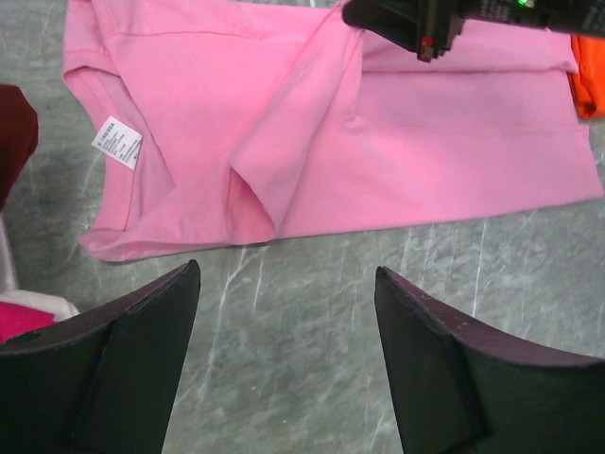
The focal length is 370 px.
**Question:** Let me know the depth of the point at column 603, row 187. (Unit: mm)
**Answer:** Around 539 millimeters.

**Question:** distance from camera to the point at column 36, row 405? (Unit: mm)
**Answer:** Around 60 millimeters.

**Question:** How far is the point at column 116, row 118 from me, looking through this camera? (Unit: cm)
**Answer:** Around 32 centimeters.

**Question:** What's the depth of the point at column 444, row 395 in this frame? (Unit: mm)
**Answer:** Around 77 millimeters.

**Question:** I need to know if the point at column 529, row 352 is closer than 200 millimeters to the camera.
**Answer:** Yes.

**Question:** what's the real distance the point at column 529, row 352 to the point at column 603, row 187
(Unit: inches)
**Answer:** Around 25 inches.

